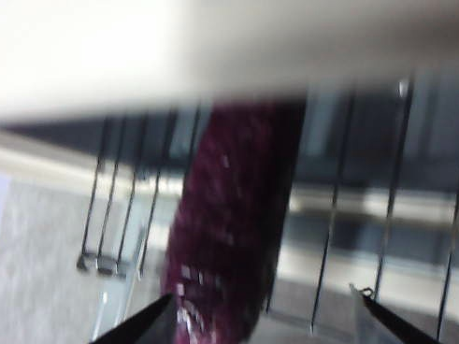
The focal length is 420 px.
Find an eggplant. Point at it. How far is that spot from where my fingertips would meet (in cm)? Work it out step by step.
Where the fingertips would meet: at (267, 304), depth: about 13.4 cm
Eggplant: at (228, 244), depth: about 15.5 cm
Forward = object depth - fingertip depth = 15.5 - 13.4 = 2.1 cm
Right of the fingertips: about -1.5 cm
Down from the fingertips: about -1.8 cm
Straight-line distance = sqrt(forward^2 + right^2 + down^2) = sqrt(2.1^2 + (-1.5)^2 + (-1.8)^2) = 3.1 cm
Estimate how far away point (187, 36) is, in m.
0.07
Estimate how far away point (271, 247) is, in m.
0.17
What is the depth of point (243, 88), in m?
0.08
